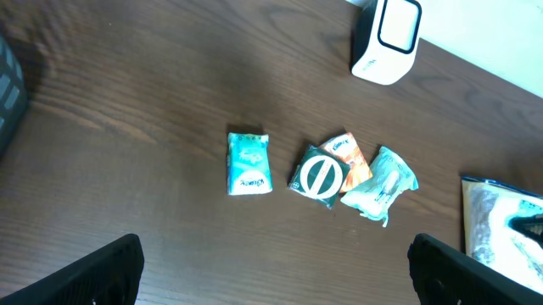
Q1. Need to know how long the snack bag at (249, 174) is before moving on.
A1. 72 mm

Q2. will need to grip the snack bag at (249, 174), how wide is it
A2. 49 mm

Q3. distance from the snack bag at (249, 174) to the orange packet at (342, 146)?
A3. 143 mm

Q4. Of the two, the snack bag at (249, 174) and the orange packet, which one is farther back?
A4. The orange packet

